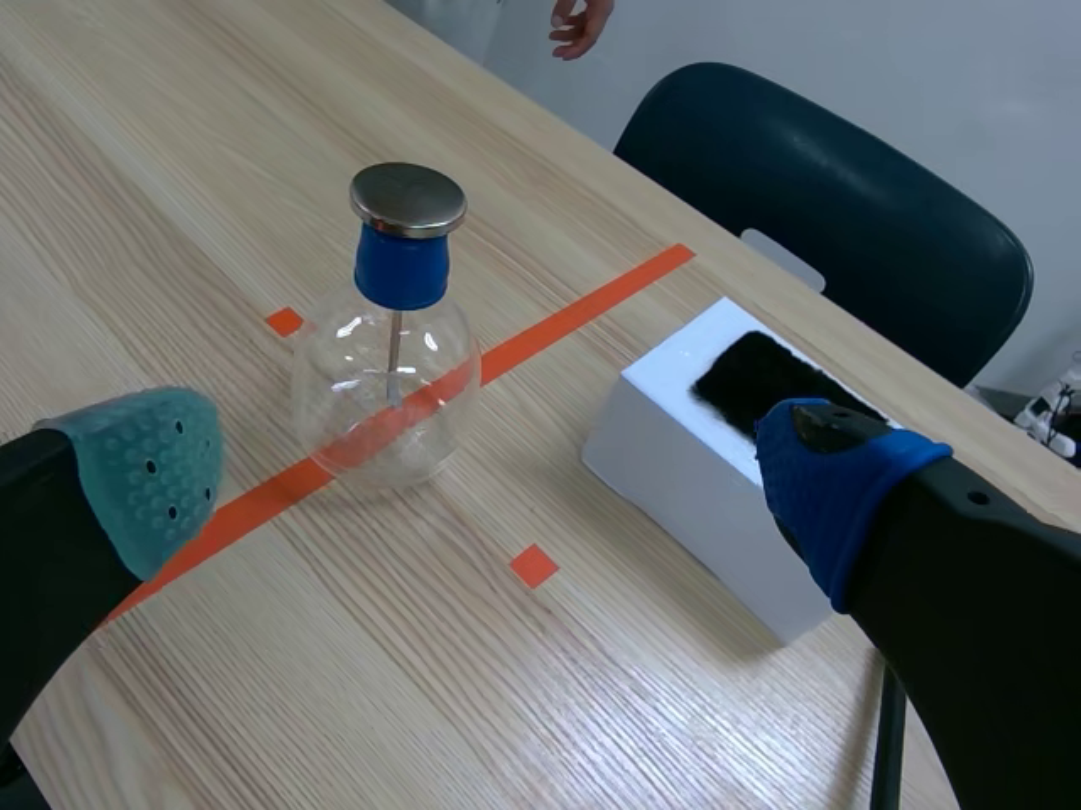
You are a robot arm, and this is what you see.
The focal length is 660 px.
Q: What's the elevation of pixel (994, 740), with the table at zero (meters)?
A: 0.251
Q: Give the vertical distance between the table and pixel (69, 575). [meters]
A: 0.224
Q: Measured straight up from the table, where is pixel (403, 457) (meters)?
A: 0.037
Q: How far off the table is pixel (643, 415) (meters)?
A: 0.065
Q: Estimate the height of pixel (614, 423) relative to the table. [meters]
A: 0.045
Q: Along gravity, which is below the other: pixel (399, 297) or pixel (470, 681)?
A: pixel (470, 681)
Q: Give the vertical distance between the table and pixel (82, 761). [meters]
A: 0.000
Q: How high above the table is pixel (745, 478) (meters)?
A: 0.076
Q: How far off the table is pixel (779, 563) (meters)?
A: 0.046
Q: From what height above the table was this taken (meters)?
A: 0.314
